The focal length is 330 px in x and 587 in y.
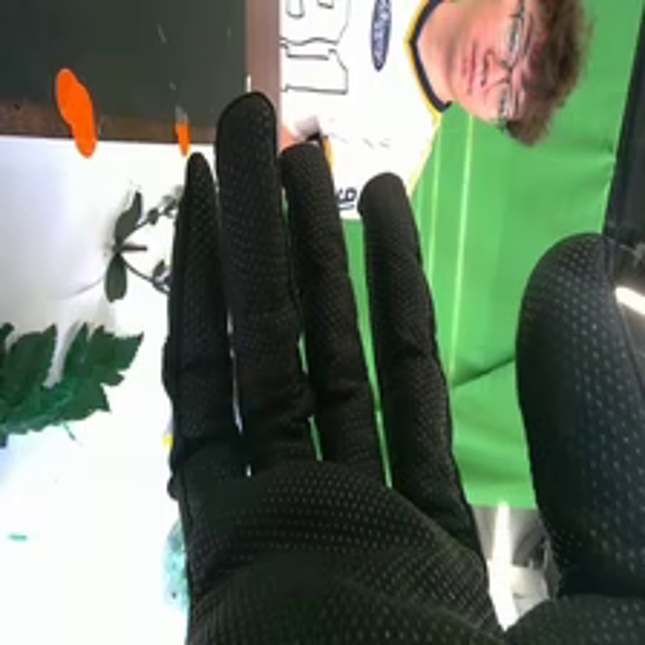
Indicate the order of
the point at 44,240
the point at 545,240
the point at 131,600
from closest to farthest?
the point at 44,240
the point at 131,600
the point at 545,240

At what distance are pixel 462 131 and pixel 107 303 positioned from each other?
3.852 feet

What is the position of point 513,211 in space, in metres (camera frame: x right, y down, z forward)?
(0.645, -0.209, 1.107)

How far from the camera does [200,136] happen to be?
0.233 m

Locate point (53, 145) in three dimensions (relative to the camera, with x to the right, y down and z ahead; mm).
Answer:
(-113, -41, 134)

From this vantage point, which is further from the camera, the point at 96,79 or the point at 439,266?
the point at 439,266

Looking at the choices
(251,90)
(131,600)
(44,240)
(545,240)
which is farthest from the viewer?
(545,240)

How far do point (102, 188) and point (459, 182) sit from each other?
1.170 m

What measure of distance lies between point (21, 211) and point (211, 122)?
14.2 centimetres

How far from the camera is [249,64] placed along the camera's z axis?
32.0 centimetres

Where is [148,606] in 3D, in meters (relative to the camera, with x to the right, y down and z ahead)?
(-0.110, 0.100, 0.201)

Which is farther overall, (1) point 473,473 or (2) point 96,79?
(1) point 473,473

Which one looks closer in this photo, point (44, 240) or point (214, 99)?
point (44, 240)

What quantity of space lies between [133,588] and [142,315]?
0.295 ft

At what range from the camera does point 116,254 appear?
0.545 feet

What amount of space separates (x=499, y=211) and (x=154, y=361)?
1.183 metres

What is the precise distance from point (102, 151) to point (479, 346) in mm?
1244

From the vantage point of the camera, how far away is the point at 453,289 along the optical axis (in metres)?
1.198

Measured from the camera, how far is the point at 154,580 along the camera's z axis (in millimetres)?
205

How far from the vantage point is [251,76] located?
0.328 meters

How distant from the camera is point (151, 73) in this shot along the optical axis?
0.185 m

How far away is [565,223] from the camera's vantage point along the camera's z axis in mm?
1069

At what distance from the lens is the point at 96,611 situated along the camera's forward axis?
164 mm
